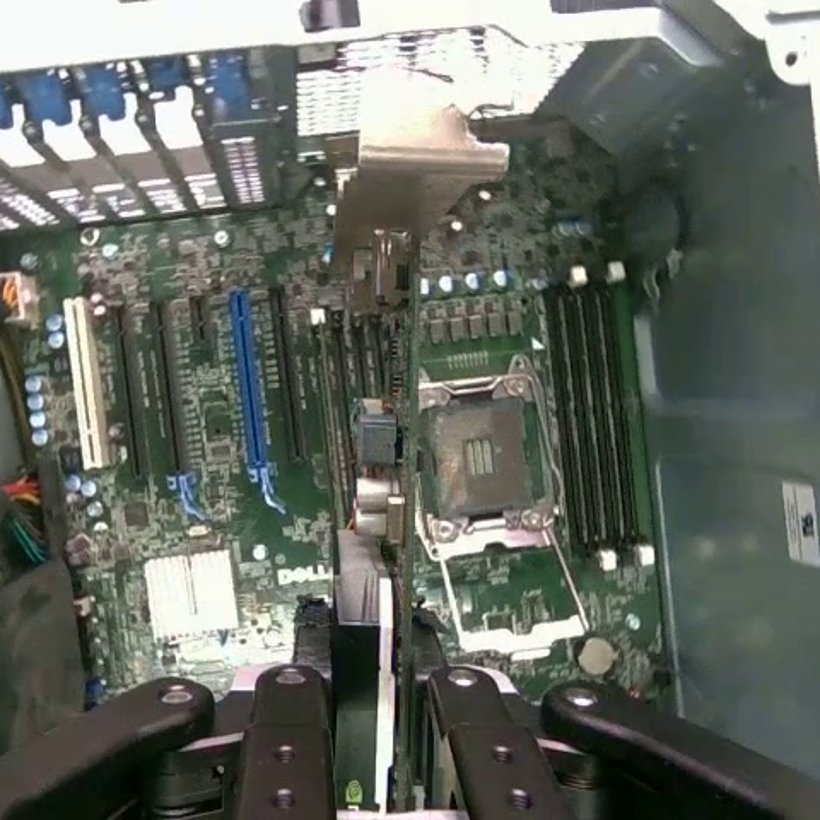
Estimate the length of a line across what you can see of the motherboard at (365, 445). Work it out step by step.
Physical span ≈ 30.4 cm
Opposite edges: (63, 487), (637, 408)
Span in pixels = √((637 − 63)² + (487 − 408)²) = 579 px
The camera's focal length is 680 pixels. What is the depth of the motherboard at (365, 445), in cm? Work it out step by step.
Distance from the camera = focal length × physical span ÷ span in pixels = 680 × 30.4 ÷ 579 = 35.7 cm
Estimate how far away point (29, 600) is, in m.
0.283
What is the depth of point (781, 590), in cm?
26.5
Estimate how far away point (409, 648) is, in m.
0.124
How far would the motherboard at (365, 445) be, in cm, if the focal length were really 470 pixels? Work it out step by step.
Distance from the camera = focal length × physical span ÷ span in pixels = 470 × 30.4 ÷ 579 = 24.7 cm
